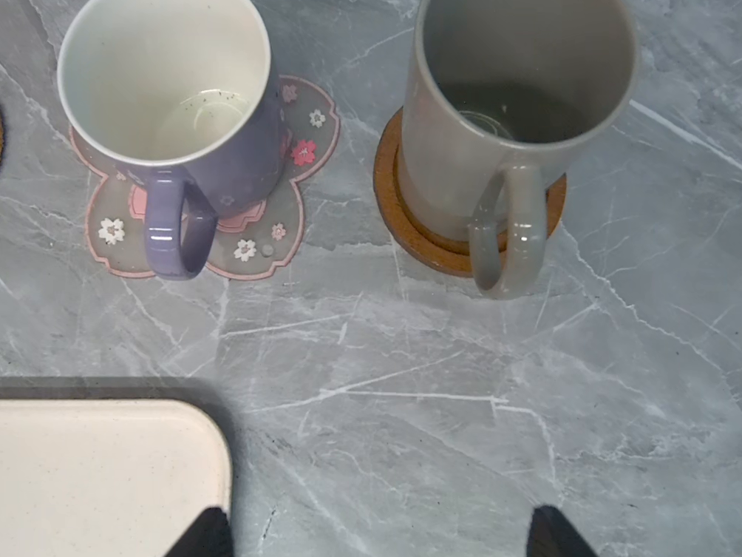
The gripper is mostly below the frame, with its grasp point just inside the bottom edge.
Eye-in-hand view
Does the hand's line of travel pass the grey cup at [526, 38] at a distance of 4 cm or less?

No.

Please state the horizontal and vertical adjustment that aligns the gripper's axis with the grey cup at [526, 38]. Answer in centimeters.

The sideways and vertical offset from the gripper's axis to the grey cup at [526, 38] is 6.9 cm right and 6.5 cm up.

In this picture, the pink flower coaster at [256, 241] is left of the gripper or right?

I'd say left.

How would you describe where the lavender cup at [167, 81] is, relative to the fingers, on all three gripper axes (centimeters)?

The lavender cup at [167, 81] is 10.9 cm left, 4.2 cm up and 21.4 cm forward.

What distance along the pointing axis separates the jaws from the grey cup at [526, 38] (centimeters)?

Estimated 17.6 cm.

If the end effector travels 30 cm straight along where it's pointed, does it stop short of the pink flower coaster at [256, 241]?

No.

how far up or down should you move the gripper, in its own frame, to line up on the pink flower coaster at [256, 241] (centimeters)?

The gripper's vertical error to the pink flower coaster at [256, 241], expressed in its own frame, is 3.5 cm down.

